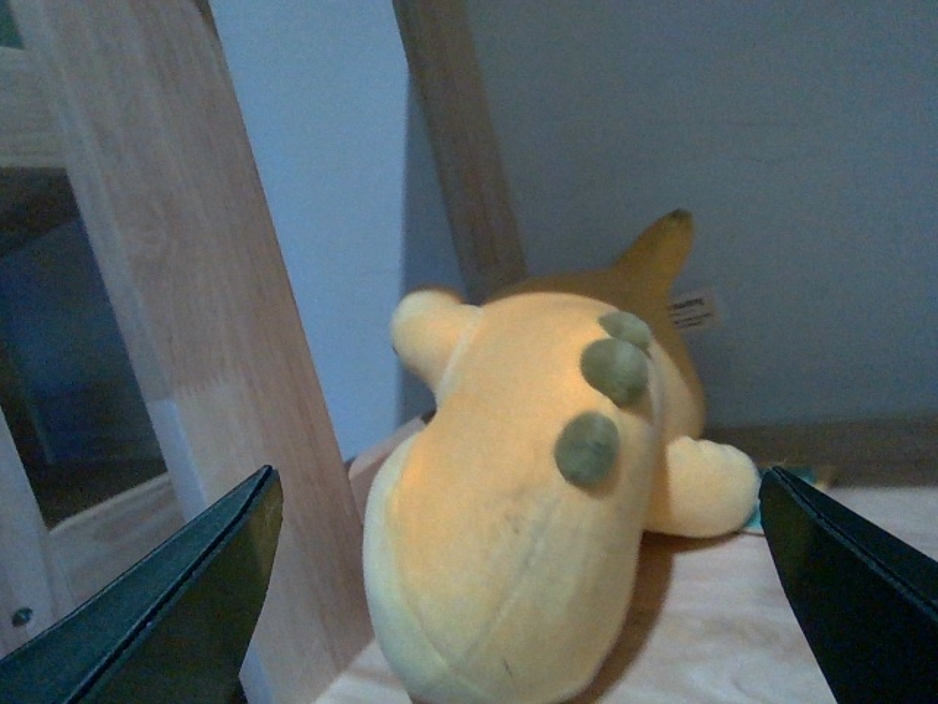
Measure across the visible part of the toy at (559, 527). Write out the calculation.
True span: about 16.8 cm
Edges: (499, 294), (596, 671)
Apparent span = sqrt((596 - 499)^2 + (671 - 294)^2) = 389 px
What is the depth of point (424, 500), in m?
0.207
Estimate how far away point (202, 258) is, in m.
0.227
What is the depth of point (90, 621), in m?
0.065
